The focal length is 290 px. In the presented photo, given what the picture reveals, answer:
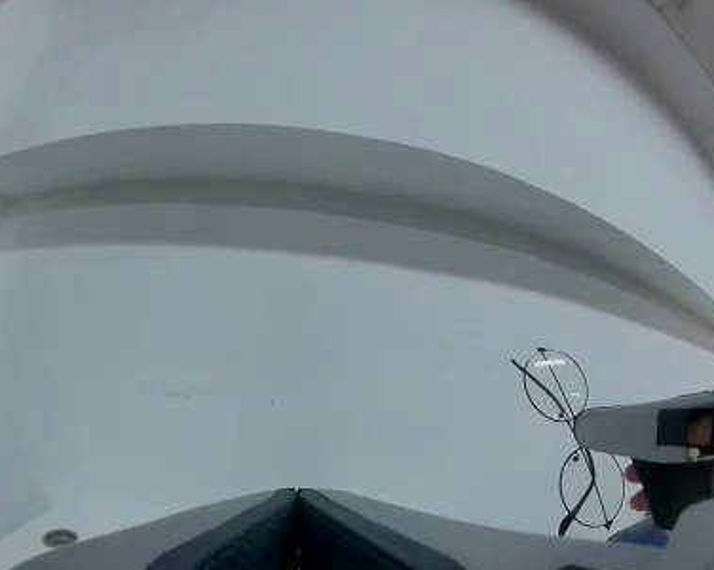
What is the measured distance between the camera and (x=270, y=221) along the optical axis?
1.703 feet

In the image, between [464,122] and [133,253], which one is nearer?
[133,253]

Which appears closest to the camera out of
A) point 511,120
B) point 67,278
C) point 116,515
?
point 116,515

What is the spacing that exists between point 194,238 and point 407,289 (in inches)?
15.87

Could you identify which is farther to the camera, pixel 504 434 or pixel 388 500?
pixel 504 434

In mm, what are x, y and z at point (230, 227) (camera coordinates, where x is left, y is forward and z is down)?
(226, 498, -114)

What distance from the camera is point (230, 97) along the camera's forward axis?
0.413 m

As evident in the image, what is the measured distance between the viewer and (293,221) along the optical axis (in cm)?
53.0

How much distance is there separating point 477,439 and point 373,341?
0.289 metres

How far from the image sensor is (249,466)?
38.5cm

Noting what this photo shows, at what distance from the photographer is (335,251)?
1.744ft

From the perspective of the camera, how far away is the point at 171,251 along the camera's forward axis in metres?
0.459

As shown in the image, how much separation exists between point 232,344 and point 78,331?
307 millimetres

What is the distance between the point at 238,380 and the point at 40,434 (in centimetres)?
43.1

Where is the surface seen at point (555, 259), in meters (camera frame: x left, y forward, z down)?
(-0.489, 0.677, -0.080)

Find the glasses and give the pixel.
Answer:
[557, 382]

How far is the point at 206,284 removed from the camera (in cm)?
45.8

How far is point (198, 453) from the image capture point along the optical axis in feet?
1.212
